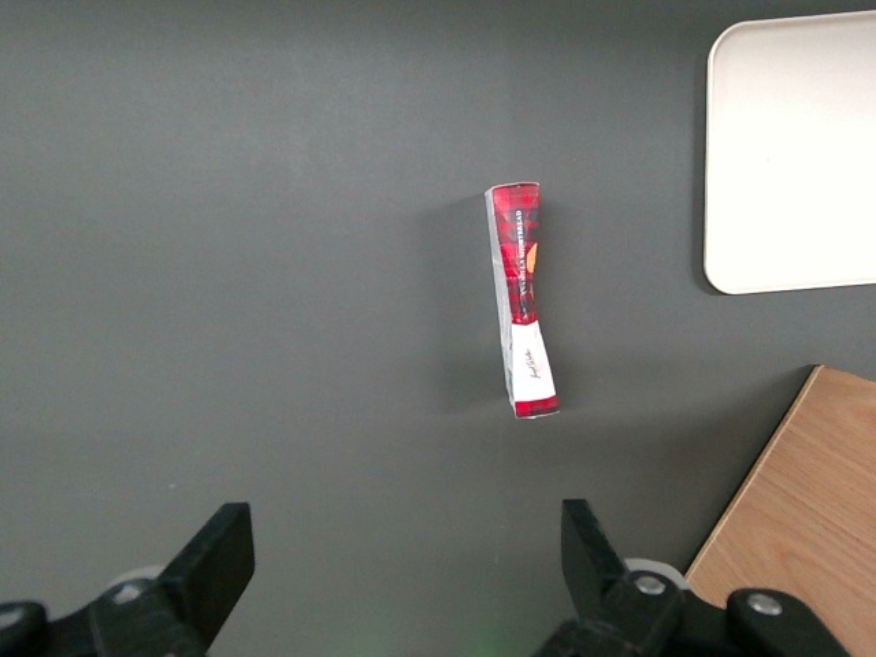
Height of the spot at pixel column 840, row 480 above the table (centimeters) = 11
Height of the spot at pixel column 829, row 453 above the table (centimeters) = 8
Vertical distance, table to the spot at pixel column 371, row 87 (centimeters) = 0
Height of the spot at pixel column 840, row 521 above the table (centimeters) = 13
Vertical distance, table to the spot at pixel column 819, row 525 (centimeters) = 12
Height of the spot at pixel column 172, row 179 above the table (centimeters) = 0
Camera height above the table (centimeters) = 57
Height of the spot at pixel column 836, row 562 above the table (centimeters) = 15
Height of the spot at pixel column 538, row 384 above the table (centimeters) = 10
